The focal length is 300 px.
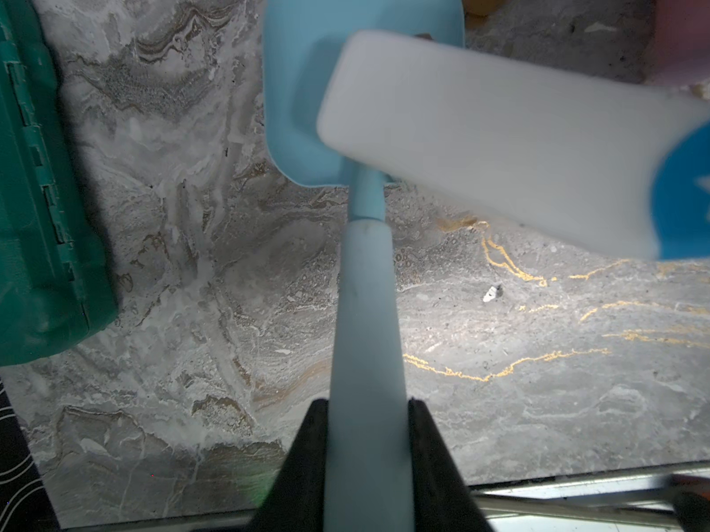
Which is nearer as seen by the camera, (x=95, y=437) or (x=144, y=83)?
(x=144, y=83)

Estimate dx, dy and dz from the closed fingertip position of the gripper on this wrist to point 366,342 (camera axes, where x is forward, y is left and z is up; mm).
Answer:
(-12, 3, 26)

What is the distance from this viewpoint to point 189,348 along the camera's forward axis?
0.24 m

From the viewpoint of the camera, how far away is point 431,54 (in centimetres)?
7.6

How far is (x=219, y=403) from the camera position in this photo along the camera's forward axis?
0.25 m

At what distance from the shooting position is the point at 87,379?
27.4cm

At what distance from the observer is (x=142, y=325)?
0.822 ft

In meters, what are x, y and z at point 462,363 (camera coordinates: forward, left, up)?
(0.194, -0.071, -0.060)

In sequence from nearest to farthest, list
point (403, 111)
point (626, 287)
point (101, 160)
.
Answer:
point (403, 111) < point (626, 287) < point (101, 160)

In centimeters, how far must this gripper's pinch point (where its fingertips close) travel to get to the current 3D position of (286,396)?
15.1

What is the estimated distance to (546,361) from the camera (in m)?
0.18

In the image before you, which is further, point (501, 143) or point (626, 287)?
point (626, 287)

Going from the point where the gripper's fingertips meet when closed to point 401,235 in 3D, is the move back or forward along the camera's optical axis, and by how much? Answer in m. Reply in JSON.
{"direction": "forward", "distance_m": 0.091}

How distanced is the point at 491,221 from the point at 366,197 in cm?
10.9

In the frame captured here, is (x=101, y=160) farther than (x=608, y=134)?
Yes

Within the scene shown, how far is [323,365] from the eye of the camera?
0.718 feet

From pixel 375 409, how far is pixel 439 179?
58mm

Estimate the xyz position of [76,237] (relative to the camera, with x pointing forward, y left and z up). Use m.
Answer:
(0.220, 0.193, 0.019)

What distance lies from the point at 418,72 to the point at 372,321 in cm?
6.6

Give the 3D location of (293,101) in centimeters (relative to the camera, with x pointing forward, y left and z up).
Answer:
(10.7, 2.2, 5.6)

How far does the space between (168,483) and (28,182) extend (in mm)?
240

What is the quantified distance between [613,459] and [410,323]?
0.492ft

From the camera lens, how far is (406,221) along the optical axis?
0.19 m

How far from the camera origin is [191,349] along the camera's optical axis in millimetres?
243

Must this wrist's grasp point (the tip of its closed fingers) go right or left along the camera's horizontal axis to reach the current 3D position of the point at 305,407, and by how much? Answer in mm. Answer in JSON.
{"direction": "left", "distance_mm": 42}

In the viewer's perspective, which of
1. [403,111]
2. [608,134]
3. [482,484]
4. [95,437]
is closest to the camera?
[608,134]

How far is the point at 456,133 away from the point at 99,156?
271 mm
